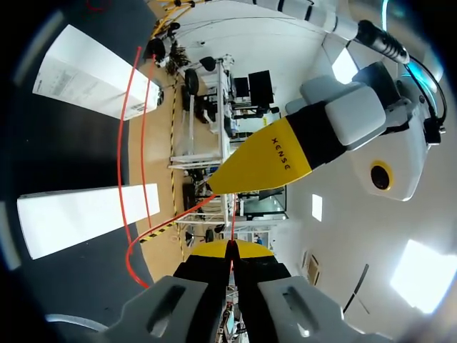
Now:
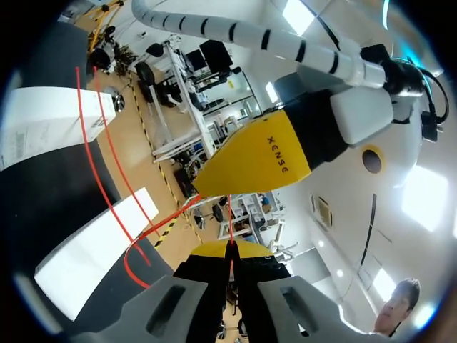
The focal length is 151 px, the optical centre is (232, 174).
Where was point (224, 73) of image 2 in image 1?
[262, 108]
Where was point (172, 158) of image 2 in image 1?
[187, 170]
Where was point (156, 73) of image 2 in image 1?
[201, 85]
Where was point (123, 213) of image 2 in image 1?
[128, 197]
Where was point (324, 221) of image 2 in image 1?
[309, 279]
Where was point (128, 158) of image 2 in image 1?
[148, 153]
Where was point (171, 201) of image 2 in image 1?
[171, 209]
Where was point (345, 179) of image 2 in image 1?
[344, 244]
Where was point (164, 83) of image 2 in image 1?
[205, 98]
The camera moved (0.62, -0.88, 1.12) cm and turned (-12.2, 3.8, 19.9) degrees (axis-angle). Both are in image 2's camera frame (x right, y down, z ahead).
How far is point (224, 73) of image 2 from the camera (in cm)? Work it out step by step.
Match in image 1: (262, 108)
Lens distortion: too large to triangulate
Depth by eye: about 253.1 cm
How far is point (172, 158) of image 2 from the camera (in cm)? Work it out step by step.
Match in image 1: (187, 170)
Lens distortion: small
Without the rotation = (187, 170) rotated by (12.2, -3.8, -19.9) degrees = (171, 156)
Parallax in y = 156 - 158 = -2 px, too small to triangulate
Depth by eye: about 226.2 cm
